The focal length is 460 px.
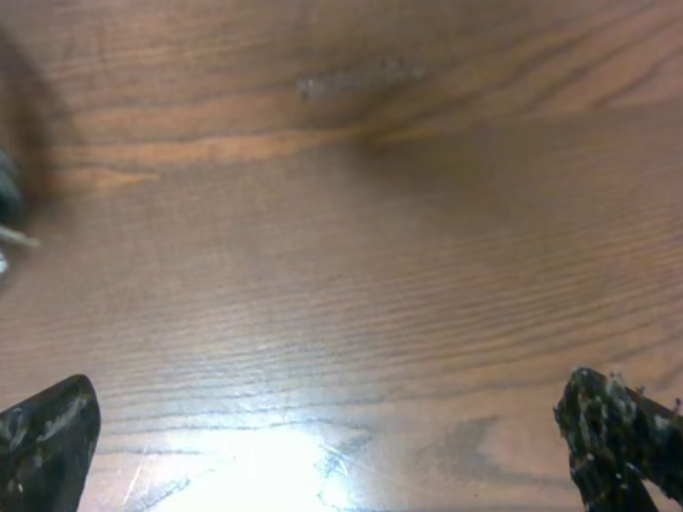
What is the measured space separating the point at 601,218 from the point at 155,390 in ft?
0.989

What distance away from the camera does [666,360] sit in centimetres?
29.2

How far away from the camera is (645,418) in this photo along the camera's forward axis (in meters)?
0.076

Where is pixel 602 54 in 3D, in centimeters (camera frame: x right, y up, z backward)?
(17.0, 13.1, -30.5)

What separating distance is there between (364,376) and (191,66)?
9.11 inches

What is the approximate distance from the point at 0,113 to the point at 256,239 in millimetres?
194

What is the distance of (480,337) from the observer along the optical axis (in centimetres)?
29.2

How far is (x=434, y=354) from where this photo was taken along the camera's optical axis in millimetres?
290

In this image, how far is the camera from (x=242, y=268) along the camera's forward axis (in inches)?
11.49

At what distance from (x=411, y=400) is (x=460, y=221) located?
0.116 m

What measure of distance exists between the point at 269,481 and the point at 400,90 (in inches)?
10.29

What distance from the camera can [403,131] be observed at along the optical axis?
300 mm

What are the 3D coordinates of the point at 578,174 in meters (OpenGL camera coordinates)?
(0.150, 0.052, -0.299)

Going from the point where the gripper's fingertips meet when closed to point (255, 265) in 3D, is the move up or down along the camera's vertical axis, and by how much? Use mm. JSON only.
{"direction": "up", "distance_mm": 29}

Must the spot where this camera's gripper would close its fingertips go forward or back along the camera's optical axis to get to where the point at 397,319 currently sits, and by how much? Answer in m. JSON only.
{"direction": "forward", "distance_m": 0.197}

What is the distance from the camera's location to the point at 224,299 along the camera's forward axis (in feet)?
0.952

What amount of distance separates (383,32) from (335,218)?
5.04 inches

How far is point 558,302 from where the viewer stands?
294 millimetres

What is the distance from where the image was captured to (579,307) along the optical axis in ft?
0.964

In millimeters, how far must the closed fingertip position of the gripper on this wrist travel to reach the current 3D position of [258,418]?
208

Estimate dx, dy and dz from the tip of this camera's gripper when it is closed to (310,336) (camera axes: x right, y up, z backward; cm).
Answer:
(-1.5, -1.6, -19.5)

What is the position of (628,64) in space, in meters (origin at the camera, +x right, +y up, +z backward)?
(0.186, 0.124, -0.305)
